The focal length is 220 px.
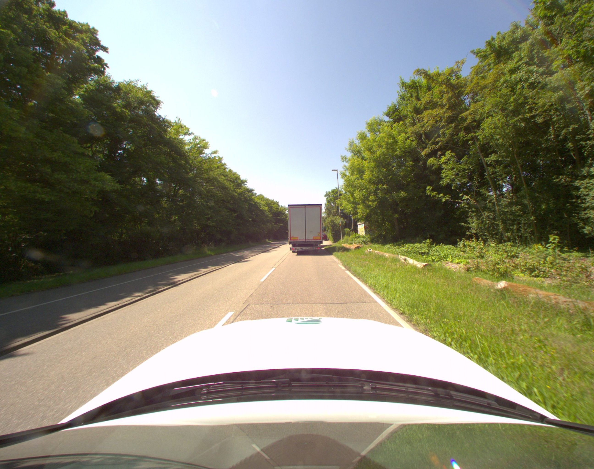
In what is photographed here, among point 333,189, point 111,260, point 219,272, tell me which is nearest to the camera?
point 219,272

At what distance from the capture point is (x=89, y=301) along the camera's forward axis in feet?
20.8

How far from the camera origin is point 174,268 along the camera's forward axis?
41.9ft

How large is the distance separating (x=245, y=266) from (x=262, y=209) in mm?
34296

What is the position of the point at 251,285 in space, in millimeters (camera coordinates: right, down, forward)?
(-1537, 1610, 6880)

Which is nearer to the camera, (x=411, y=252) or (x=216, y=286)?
(x=216, y=286)

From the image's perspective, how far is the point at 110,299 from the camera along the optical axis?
21.0 ft

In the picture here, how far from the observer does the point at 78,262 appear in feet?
50.3

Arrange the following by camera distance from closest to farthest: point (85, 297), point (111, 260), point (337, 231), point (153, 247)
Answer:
1. point (85, 297)
2. point (111, 260)
3. point (153, 247)
4. point (337, 231)

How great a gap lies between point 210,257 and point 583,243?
23.0 m

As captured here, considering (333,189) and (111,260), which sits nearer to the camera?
(111,260)

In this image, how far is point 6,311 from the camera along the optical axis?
5.55 m

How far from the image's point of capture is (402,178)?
15.6 metres

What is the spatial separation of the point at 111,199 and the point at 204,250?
1009cm

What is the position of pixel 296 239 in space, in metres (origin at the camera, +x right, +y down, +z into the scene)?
(-0.35, 0.46, 16.29)

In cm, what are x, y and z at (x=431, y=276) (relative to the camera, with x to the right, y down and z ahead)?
(363, 121, 621)

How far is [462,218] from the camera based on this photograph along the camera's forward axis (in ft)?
50.0

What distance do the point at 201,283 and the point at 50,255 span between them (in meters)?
13.9

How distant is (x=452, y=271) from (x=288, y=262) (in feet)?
24.7

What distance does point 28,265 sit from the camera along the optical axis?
38.3 ft

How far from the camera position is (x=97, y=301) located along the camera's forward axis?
6252 millimetres

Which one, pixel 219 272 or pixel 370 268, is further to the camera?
pixel 219 272

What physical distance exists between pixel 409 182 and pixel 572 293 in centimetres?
1623
